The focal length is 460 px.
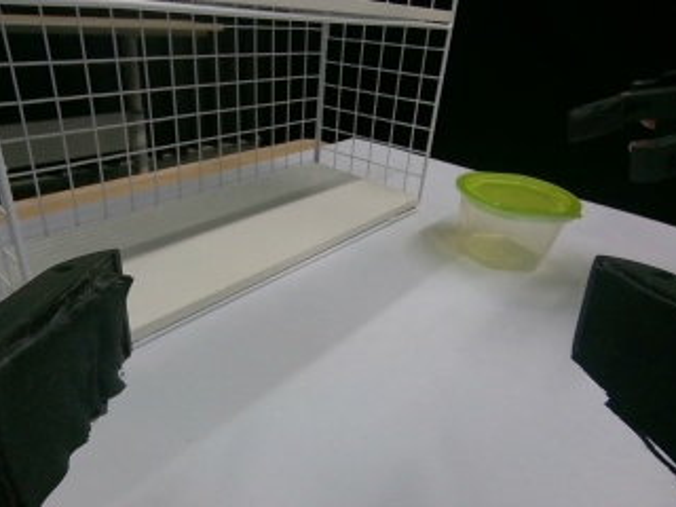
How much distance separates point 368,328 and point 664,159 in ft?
0.689

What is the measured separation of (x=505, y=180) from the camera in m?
0.444

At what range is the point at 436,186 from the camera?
59.7cm

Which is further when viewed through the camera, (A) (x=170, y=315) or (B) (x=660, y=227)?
(B) (x=660, y=227)

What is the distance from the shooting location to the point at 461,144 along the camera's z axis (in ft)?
2.715

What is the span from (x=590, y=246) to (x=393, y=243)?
0.679 feet

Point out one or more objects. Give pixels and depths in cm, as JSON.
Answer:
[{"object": "tub", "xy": [514, 220], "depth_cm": 38.1}]

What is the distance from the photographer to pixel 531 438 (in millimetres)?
251

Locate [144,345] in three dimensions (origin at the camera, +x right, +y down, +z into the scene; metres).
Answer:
(-0.121, 0.058, 0.280)

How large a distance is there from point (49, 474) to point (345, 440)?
188 mm

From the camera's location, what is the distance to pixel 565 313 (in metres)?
0.365

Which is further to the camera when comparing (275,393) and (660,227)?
(660,227)

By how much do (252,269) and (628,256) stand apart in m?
0.373

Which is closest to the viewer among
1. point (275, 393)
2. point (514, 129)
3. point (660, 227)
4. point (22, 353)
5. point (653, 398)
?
point (22, 353)

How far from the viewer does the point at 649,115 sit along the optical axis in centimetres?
34.5

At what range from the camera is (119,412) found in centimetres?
23.2

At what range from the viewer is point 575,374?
0.302 meters

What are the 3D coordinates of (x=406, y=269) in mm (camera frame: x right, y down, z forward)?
(58, 14, 402)
